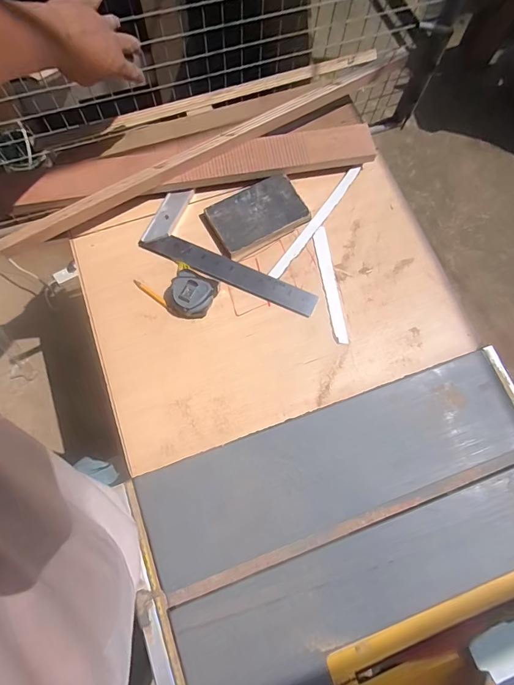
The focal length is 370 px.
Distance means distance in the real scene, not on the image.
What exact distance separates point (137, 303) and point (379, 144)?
1.622m

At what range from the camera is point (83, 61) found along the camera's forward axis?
0.451m

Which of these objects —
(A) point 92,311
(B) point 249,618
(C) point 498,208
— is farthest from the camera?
(C) point 498,208

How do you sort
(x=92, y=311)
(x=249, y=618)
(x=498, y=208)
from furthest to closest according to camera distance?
(x=498, y=208), (x=92, y=311), (x=249, y=618)

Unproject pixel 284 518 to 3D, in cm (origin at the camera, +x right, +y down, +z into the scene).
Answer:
(3.8, 24.3, 51.1)

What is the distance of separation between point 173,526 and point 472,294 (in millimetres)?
1525

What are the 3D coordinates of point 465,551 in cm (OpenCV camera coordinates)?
(27.9, 28.0, 49.6)

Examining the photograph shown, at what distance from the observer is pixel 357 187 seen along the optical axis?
2.122 ft

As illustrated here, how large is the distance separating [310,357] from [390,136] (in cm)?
160.1

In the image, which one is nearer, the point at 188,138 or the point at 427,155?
the point at 188,138

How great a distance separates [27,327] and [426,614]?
150.7 cm

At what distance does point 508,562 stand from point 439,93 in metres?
2.360

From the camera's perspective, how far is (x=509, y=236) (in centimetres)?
162.7

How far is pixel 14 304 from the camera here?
4.702ft

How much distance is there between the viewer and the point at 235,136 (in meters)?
0.606

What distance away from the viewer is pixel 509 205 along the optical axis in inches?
65.81

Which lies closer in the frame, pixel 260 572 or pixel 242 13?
pixel 260 572

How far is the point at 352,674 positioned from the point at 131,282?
24.34 inches

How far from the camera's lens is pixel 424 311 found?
59.4 cm

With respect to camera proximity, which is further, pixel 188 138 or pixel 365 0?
pixel 365 0

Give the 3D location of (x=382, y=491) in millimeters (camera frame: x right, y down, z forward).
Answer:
(176, 209, 518)

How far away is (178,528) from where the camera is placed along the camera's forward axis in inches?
20.10

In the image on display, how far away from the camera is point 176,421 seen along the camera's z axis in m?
0.540
